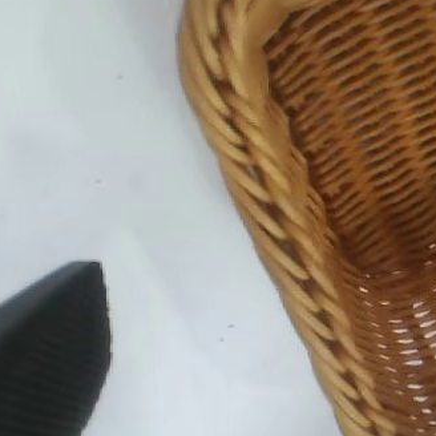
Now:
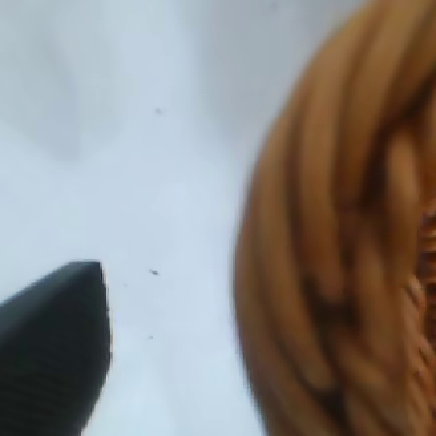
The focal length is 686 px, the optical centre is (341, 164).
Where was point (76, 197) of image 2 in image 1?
[69, 127]
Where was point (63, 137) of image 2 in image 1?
[55, 89]
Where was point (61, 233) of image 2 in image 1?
[64, 152]
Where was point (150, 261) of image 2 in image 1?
[123, 163]
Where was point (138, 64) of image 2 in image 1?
[93, 37]
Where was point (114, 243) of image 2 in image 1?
[98, 154]
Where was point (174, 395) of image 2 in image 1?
[155, 254]
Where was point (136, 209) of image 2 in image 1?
[107, 130]
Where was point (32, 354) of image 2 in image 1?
on the gripper
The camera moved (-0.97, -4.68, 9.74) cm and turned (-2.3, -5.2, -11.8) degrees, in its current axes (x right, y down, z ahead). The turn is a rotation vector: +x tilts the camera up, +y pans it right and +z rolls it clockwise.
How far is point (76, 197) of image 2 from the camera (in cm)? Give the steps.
In image 1: (69, 127)
Lens distortion: small
Corrected for the turn = (69, 127) rotated by (2.3, 5.2, 11.8) degrees = (153, 54)
Parallax in y = 54 − 197 = -143 px
Pixels from centre = 54 − 164 = -110 px
Depth = (focal length × move down − pixels from centre × move ahead) / parallax = (686 × (-4.68) − (-110) × 9.74) / (-143) = (-3210.48 − (-1071.4)) / (-143) = -2139.08 / (-143) = 15.0 cm
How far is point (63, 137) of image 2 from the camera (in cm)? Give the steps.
In image 1: (55, 89)
Lens distortion: small
Corrected for the turn = (55, 89) rotated by (2.3, 5.2, 11.8) degrees = (147, 15)
Parallax in y = 15 − 137 = -122 px
Pixels from centre = 15 − 164 = -149 px
Depth = (focal length × move down − pixels from centre × move ahead) / parallax = (686 × (-4.68) − (-149) × 9.74) / (-122) = (-3210.48 − (-1451.26)) / (-122) = -1759.22 / (-122) = 14.4 cm
